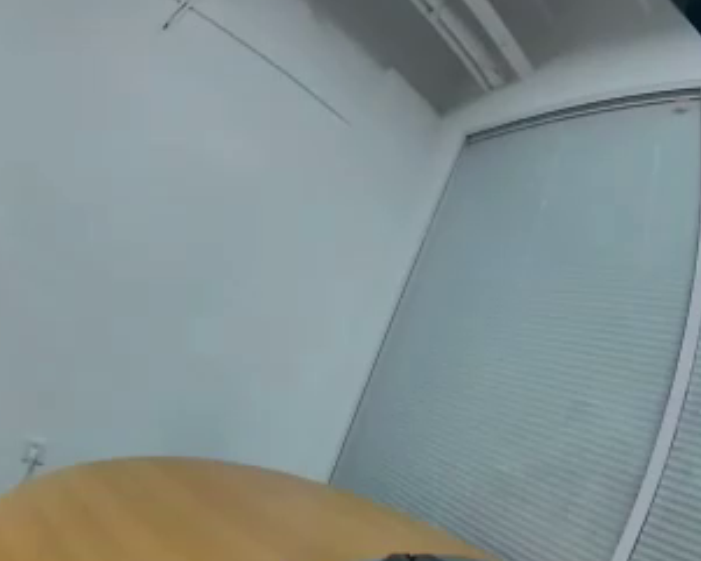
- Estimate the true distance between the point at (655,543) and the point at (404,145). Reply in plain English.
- Just about 2.04 metres.
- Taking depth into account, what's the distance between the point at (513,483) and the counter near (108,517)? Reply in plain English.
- I'd say 0.91 metres.
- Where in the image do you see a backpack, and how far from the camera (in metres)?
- I don't see any backpack in this image.
